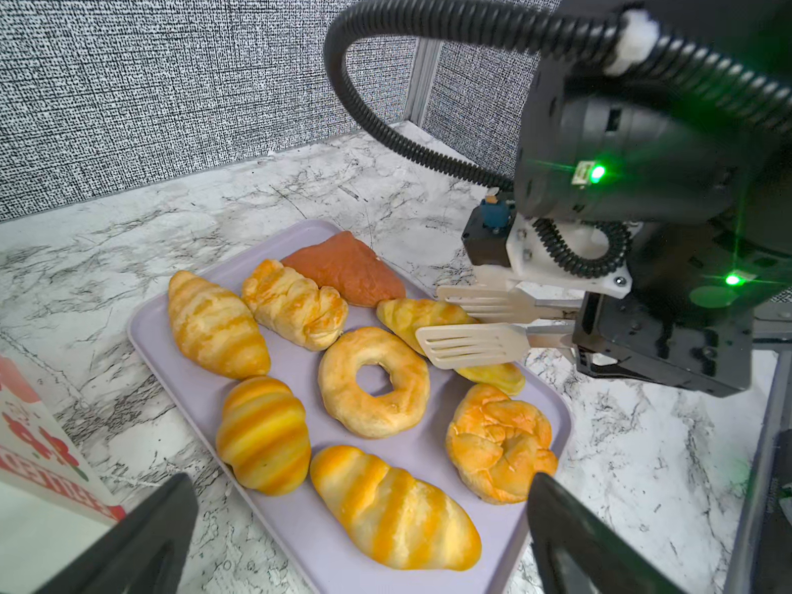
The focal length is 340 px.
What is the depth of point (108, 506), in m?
0.225
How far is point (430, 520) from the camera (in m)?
0.233
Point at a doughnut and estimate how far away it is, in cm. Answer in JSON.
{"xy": [372, 415], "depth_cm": 28.3}
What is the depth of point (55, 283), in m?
0.357
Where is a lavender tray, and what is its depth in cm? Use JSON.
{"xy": [298, 519], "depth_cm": 25.4}
